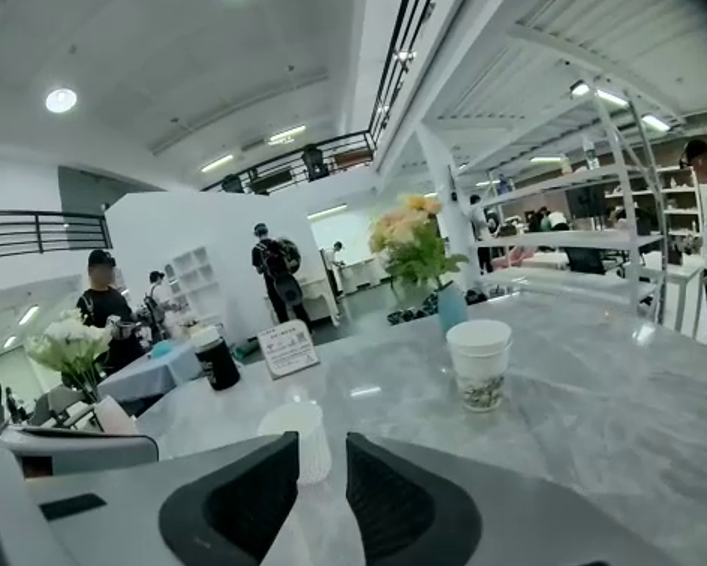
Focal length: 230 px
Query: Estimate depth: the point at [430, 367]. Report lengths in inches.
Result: 14.8 in
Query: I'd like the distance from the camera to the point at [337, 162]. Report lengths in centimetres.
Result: 508.1 cm
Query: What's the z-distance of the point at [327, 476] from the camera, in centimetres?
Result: 19.0 cm
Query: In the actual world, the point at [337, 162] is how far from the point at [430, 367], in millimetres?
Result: 5574 mm
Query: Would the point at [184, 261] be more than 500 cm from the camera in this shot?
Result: No
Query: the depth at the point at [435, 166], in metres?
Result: 2.799 m
